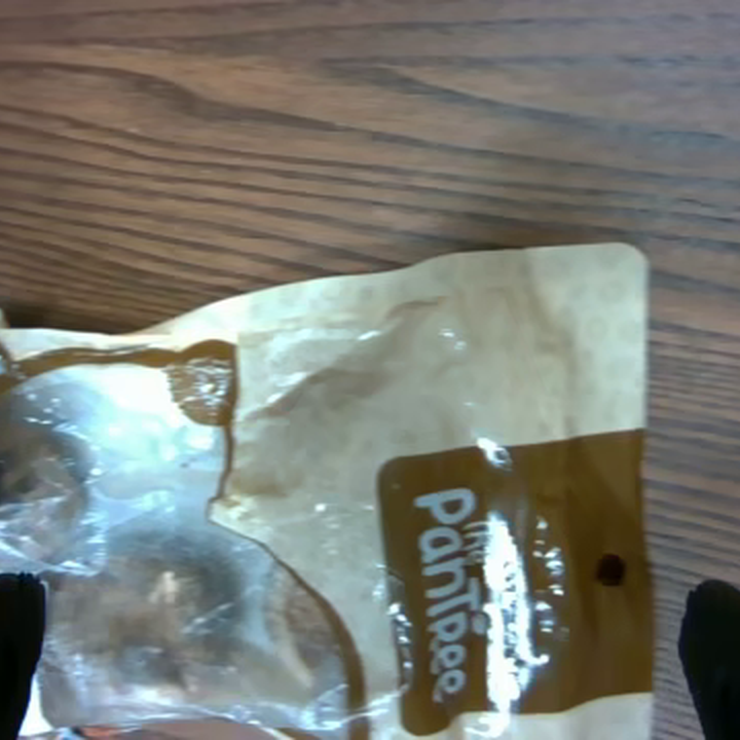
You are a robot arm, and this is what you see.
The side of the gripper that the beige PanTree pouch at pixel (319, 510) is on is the left.
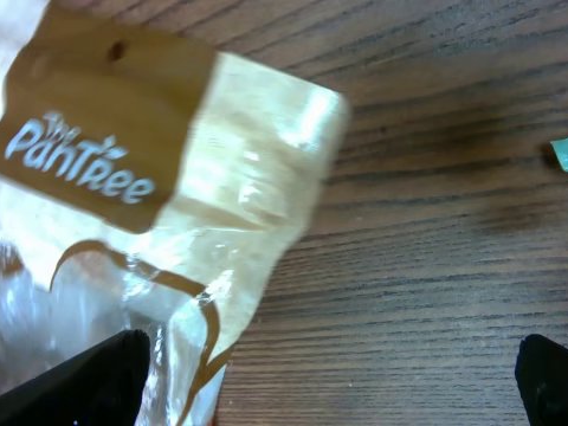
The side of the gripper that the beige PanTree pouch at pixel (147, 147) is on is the left.
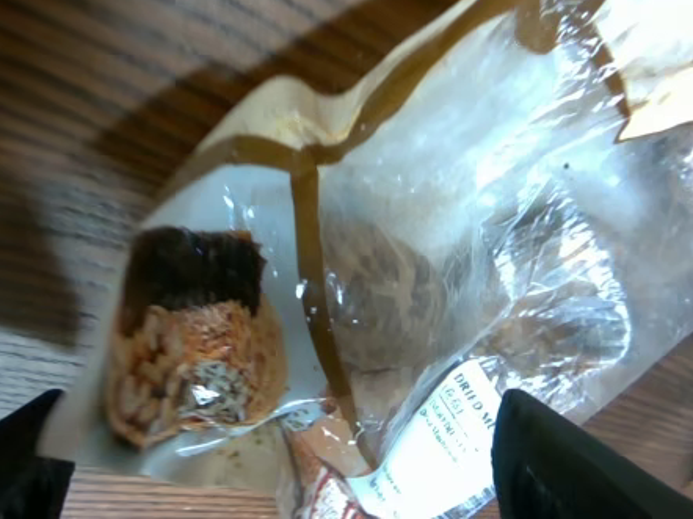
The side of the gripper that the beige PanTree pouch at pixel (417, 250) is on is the right.
